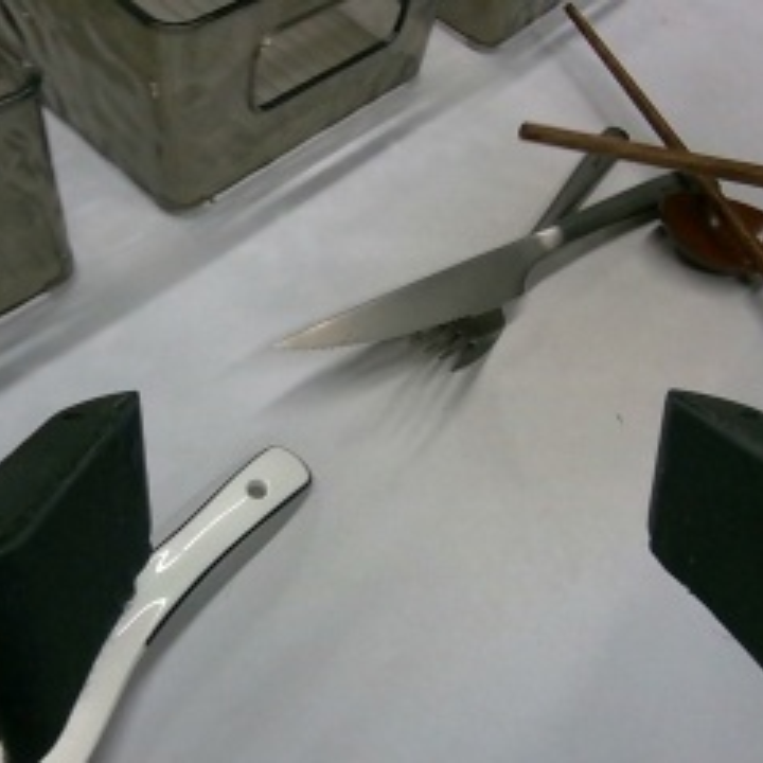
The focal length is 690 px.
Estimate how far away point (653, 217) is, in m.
0.302
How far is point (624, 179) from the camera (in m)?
0.312
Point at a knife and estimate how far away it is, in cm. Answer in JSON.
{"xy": [475, 284], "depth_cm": 24.6}
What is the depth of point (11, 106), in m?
0.171
